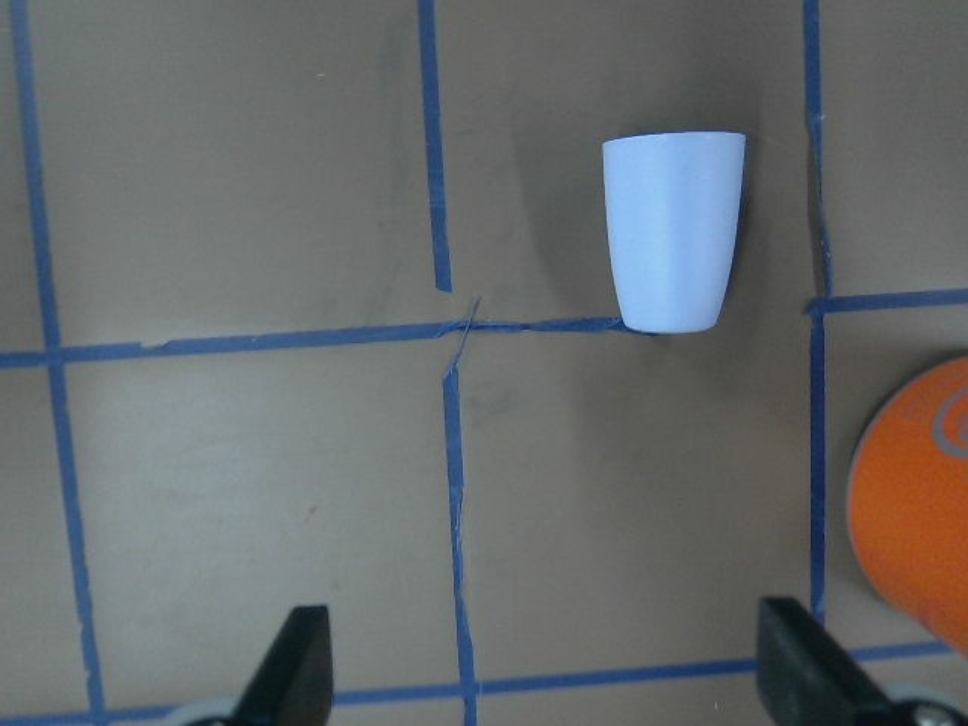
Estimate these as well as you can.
[INFO] up/down move to align with the cup located at <673, 185> (tool frame): 0.130 m up
[INFO] the cup located at <673, 185> lateral offset from jaws: 0.085 m to the right
[INFO] axial distance tip to the cup located at <673, 185>: 0.227 m
